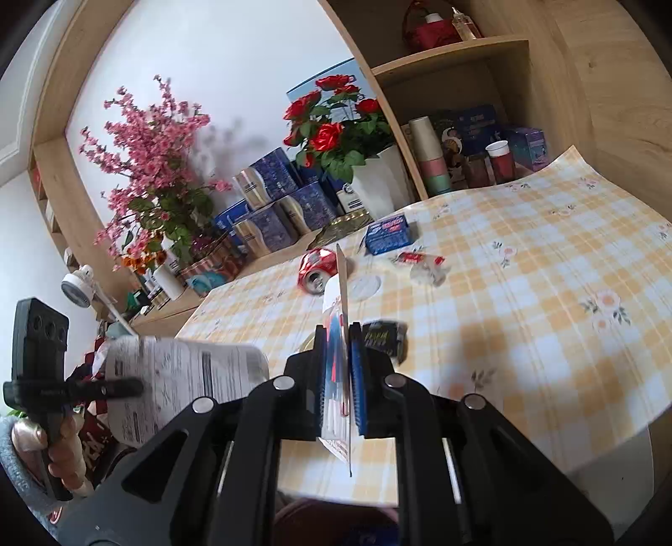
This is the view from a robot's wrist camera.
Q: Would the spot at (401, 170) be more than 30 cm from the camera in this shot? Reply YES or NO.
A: YES
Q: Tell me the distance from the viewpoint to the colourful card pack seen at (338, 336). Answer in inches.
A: 4.6 in
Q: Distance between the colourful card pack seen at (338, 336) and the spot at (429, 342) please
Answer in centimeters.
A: 19.6 cm
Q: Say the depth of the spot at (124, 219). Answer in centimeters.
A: 88.0 cm
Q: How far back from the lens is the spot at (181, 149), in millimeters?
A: 913 mm
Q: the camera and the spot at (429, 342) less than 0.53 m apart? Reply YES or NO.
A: YES
